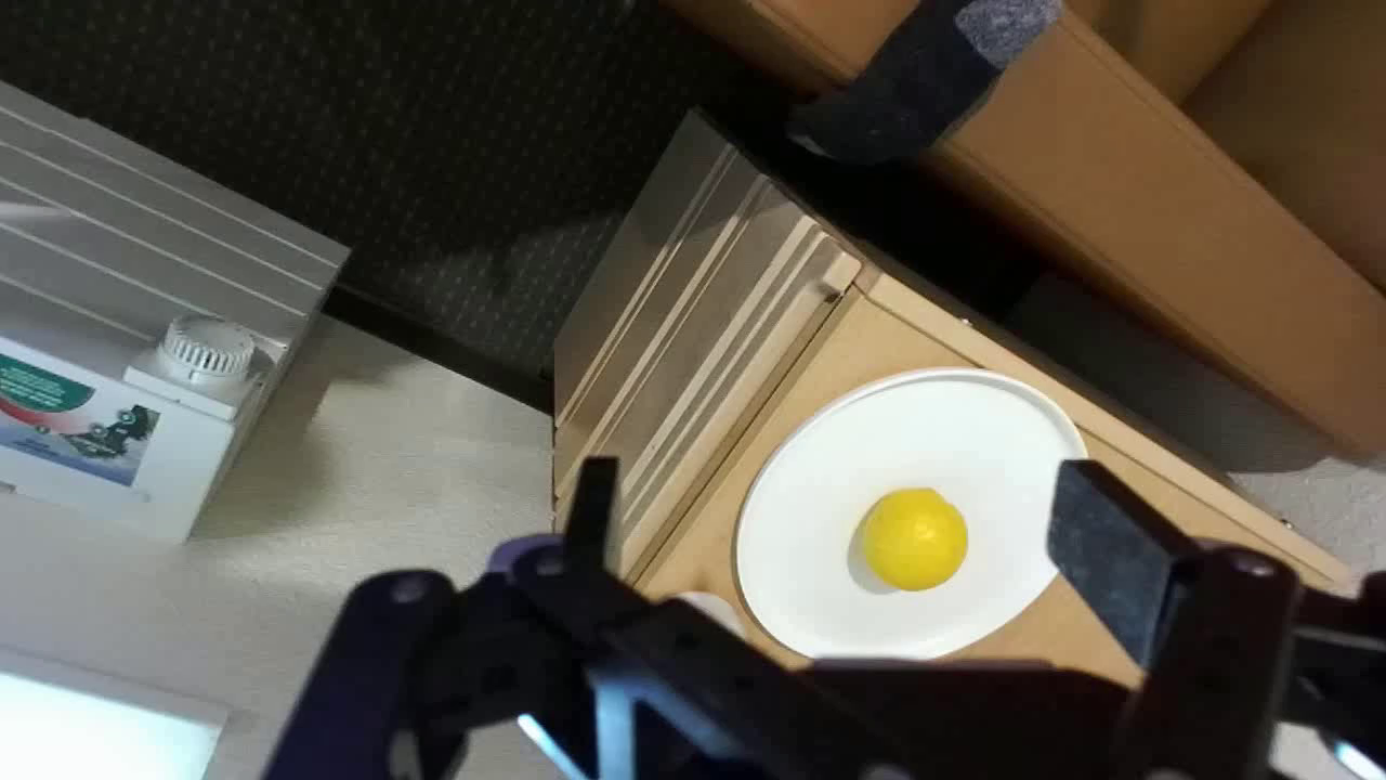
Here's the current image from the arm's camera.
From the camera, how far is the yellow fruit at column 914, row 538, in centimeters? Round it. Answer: Maybe 56 centimeters.
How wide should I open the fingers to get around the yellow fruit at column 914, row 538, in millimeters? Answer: Just about 76 millimeters.
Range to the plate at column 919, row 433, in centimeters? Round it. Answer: The depth is 55 centimeters.
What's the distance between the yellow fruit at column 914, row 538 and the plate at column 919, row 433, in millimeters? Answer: ~75 millimeters
